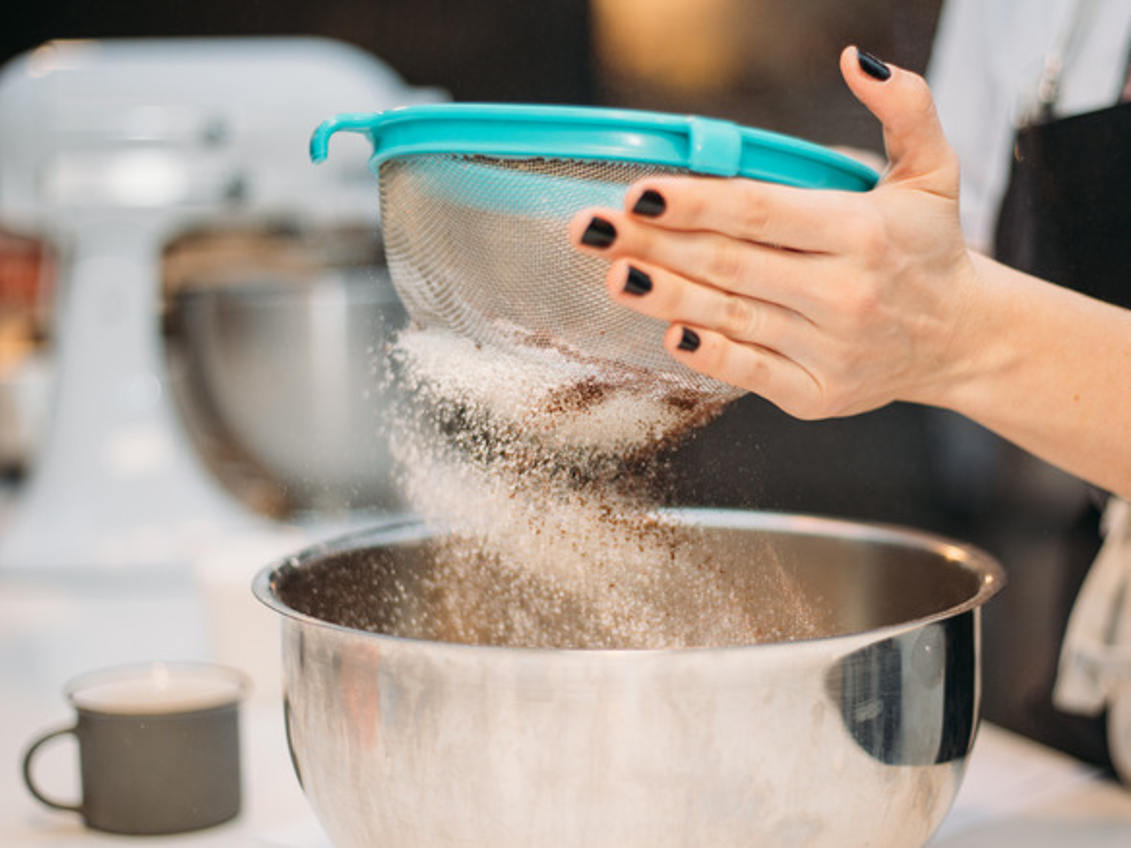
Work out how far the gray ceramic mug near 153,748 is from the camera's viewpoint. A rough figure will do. It's 71 centimetres away.
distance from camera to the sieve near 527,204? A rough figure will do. Roughly 62 centimetres.
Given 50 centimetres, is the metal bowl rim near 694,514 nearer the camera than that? no
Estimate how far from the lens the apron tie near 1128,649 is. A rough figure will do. About 77 centimetres from the camera.
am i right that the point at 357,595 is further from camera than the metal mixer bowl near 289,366 no
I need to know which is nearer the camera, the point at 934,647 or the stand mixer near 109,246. The point at 934,647 is in front.
